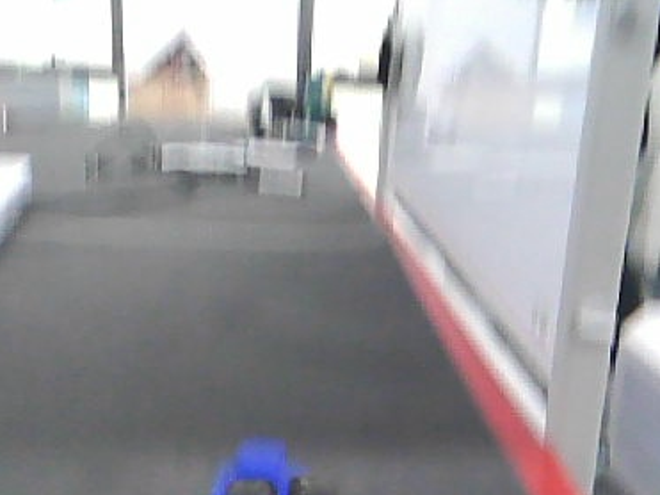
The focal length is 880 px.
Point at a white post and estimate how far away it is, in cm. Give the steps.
Position in the image: (595, 228)
Opposite edges: (572, 210), (630, 218)
Size in the image = √((630 - 572)² + (218 - 210)²) = 59 px
True size ≈ 3.9 cm
Distance from the camera = focal length · true size / size in the image = 880 · 3.9 / 59 = 58.2 cm
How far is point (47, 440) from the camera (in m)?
0.631
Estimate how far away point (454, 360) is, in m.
0.825
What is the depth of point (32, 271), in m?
1.090
